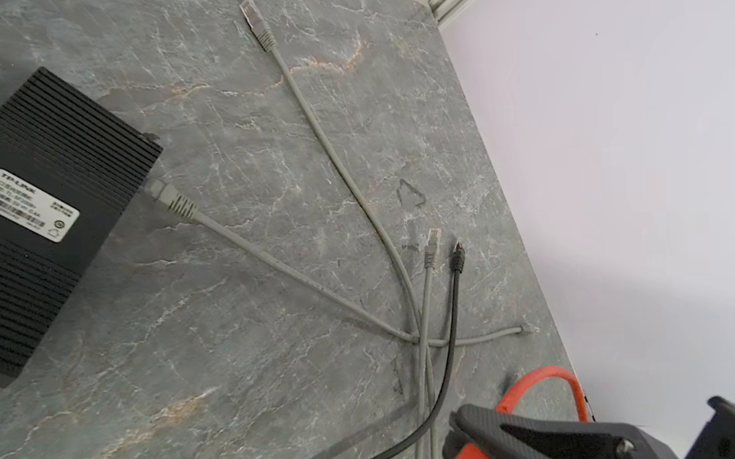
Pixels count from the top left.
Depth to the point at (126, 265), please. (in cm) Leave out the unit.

28.1

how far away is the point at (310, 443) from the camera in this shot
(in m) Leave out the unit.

0.308

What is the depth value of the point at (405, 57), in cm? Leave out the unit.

61.4

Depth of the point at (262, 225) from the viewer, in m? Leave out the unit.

0.356

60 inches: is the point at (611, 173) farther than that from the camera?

No

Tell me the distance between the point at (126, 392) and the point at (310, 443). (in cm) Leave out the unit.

11.9

